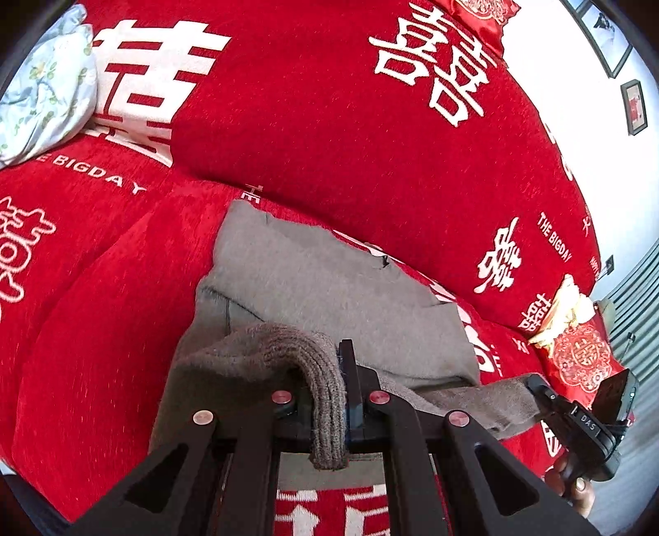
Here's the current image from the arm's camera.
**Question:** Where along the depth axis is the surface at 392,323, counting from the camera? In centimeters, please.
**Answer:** It's about 32.4 centimeters away.

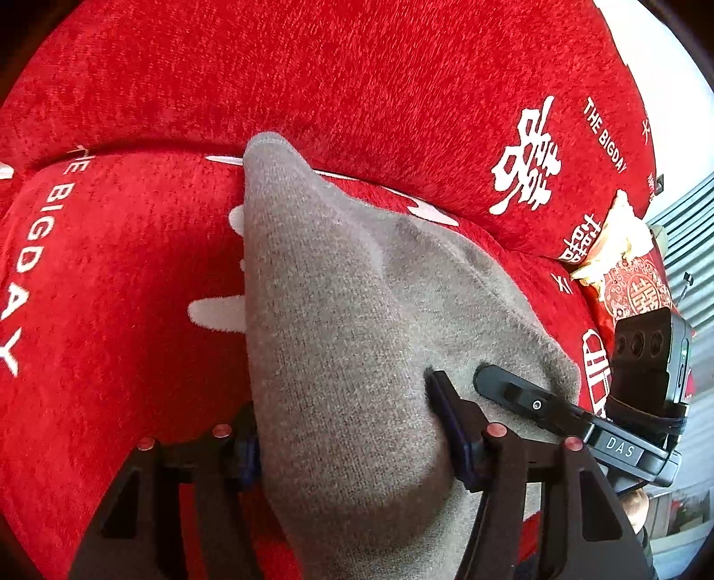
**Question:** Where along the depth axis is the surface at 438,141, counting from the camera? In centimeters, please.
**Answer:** It's about 24.5 centimeters away.

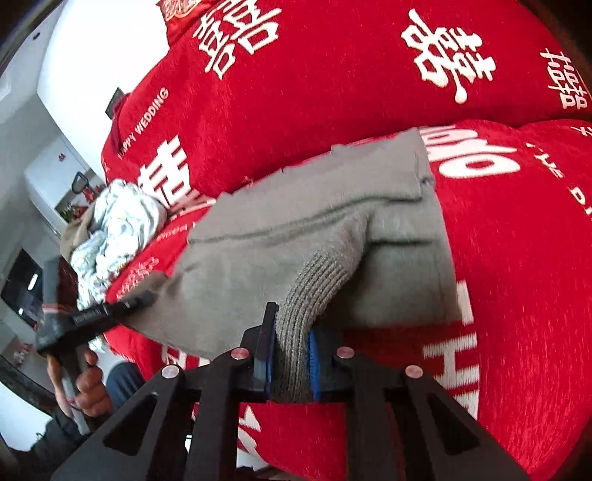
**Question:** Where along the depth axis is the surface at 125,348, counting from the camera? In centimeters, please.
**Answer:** It's about 41.9 centimeters away.

